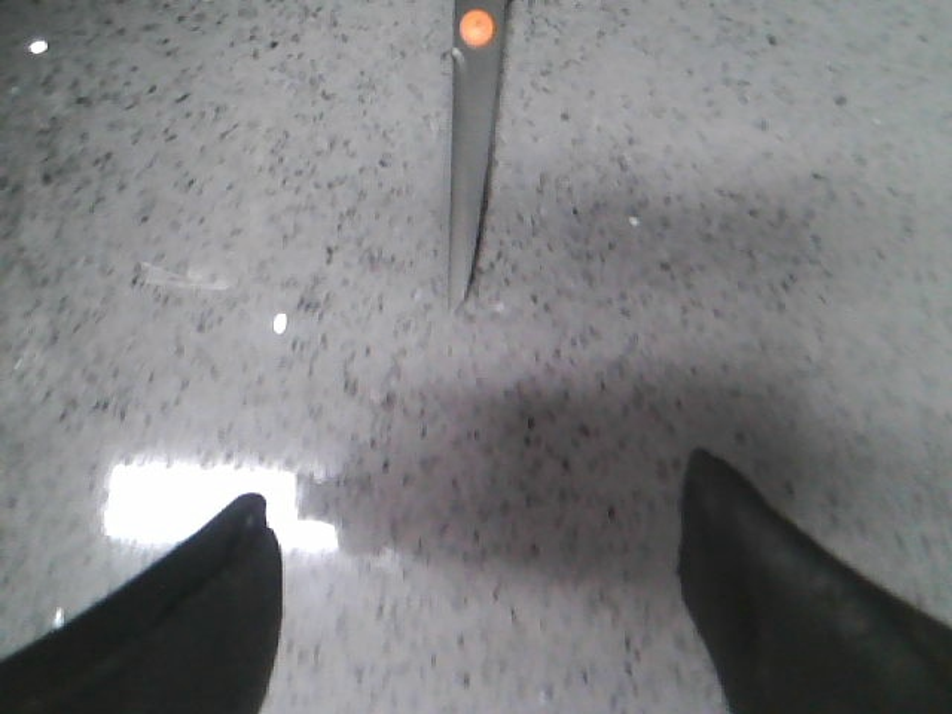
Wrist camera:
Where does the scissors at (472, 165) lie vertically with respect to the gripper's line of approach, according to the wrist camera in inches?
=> 1.7 up
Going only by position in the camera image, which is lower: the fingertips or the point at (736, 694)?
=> the point at (736, 694)
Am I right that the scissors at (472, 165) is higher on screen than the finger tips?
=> yes
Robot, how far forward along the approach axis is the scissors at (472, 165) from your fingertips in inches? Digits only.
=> 4.9
